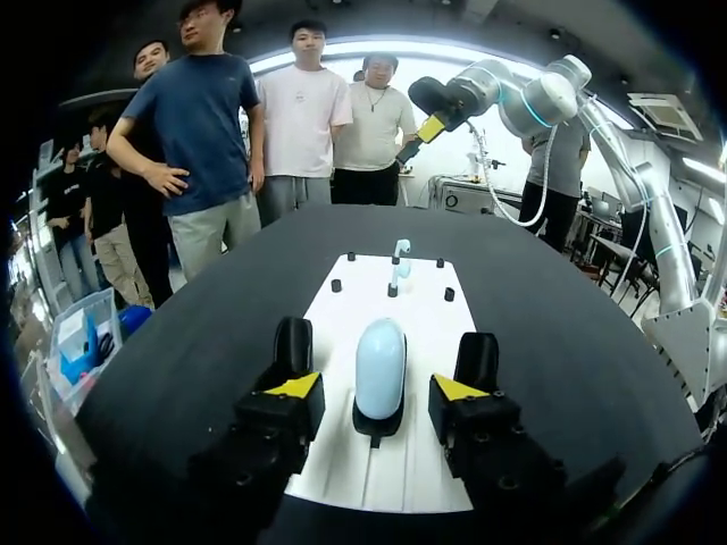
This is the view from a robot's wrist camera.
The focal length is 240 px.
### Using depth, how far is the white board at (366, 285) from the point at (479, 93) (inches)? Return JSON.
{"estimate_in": 15.9}

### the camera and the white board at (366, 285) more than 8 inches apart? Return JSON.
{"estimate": true}

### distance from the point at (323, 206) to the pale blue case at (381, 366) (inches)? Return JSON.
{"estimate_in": 27.3}

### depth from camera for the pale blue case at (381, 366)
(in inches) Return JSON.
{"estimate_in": 4.0}

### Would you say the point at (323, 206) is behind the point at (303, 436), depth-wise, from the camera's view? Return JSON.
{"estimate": true}

